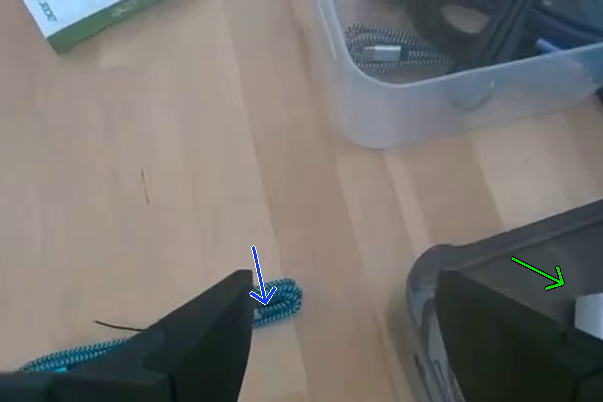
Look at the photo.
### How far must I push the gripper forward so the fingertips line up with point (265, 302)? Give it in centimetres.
11.1cm

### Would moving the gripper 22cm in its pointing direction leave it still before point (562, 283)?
No

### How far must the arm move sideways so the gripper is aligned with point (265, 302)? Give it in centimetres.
3.1cm to the left

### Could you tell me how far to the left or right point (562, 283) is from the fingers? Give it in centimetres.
14.7cm to the right

